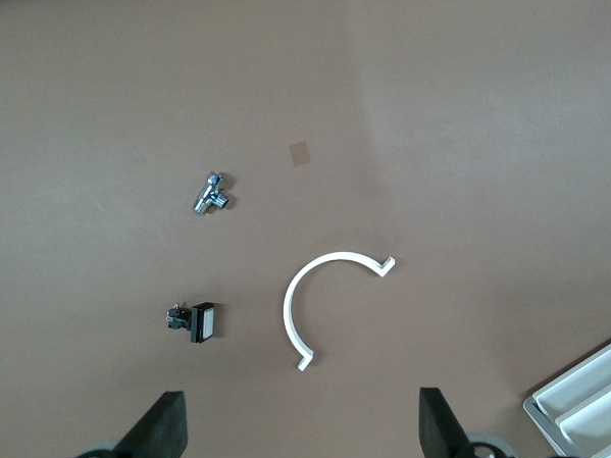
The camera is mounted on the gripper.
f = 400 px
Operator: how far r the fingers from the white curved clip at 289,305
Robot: about 38 centimetres
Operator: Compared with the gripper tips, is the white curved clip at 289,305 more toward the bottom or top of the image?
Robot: top
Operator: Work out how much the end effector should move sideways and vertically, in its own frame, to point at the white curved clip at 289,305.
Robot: left 5 centimetres / down 5 centimetres
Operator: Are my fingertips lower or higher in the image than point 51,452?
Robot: higher
